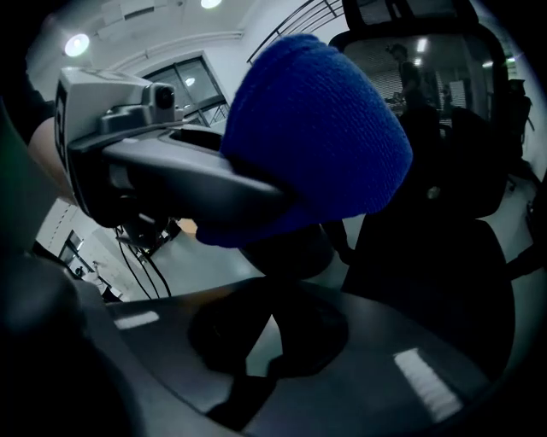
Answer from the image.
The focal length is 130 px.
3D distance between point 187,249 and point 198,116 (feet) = 12.2
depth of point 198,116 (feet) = 9.8
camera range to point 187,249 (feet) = 6.6
